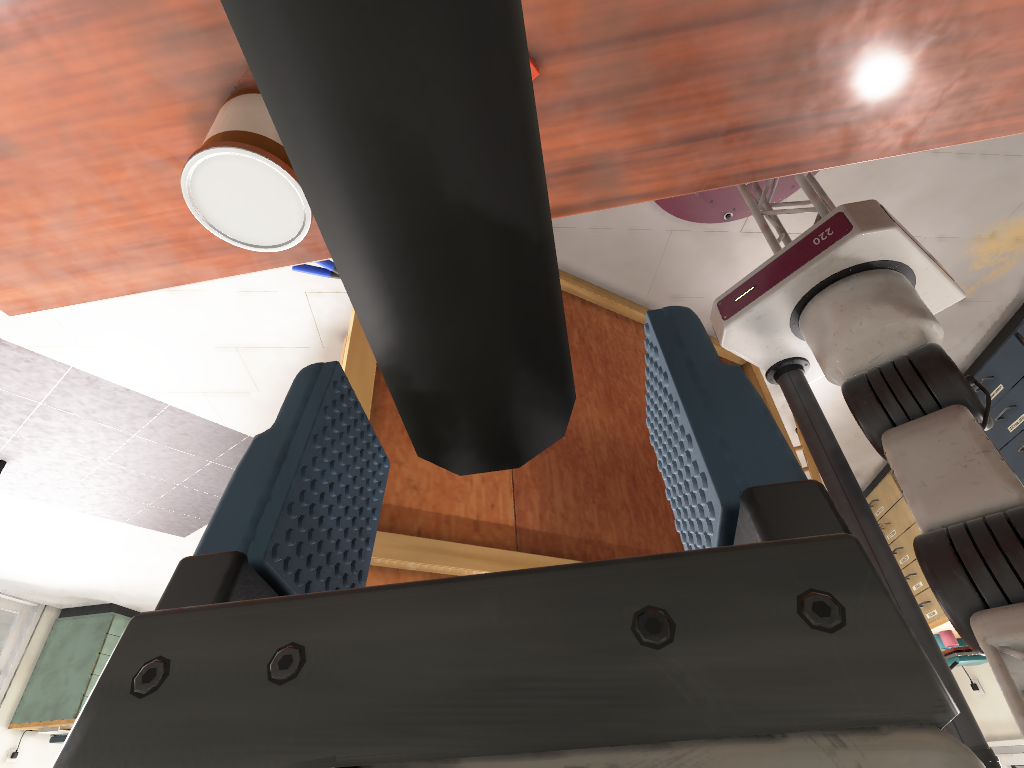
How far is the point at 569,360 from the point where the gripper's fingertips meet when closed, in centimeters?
3.4

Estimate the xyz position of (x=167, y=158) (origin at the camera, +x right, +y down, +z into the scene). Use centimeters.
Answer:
(-36.3, -23.8, 55.3)

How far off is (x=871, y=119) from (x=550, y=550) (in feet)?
3.091

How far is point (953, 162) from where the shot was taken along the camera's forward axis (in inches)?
60.69

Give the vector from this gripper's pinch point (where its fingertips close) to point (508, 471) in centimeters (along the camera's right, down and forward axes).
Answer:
(-0.6, 20.3, 110.1)

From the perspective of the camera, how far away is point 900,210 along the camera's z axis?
166.8 cm

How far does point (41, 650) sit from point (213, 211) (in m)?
5.691

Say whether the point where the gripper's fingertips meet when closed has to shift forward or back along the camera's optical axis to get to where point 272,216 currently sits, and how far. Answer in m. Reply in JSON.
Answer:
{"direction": "forward", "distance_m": 0.356}

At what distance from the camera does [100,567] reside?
12.314ft

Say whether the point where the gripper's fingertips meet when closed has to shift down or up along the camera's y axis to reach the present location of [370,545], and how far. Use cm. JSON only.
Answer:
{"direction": "down", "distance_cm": 3.5}

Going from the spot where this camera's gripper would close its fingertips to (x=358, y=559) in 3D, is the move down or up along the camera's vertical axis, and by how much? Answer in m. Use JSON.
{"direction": "down", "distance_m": 0.037}

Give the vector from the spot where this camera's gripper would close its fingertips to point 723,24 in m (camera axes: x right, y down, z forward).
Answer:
(0.197, -0.333, 0.351)

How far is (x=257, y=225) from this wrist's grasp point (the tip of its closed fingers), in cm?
45.9

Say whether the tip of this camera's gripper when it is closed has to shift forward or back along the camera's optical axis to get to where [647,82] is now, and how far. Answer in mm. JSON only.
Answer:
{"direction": "forward", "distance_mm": 388}

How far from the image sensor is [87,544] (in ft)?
11.200

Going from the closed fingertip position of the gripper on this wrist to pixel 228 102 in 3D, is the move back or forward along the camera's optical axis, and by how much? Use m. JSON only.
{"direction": "forward", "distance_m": 0.362}

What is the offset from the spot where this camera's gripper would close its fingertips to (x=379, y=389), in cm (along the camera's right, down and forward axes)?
(-29.4, 0.9, 104.1)

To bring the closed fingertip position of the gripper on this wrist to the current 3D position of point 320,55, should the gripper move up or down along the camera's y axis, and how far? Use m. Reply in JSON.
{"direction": "up", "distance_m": 0.037}

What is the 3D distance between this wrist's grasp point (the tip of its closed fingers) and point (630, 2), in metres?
0.488

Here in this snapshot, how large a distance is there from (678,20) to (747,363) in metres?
1.892
